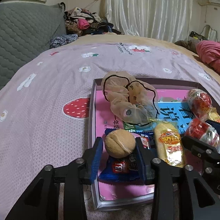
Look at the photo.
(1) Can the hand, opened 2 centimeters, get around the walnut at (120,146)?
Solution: No.
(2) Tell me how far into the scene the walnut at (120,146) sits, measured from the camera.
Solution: Its depth is about 10 centimeters.
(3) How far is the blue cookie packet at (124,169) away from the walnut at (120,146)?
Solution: About 3 centimeters apart.
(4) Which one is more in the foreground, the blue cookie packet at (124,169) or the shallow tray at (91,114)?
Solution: The blue cookie packet, I think.
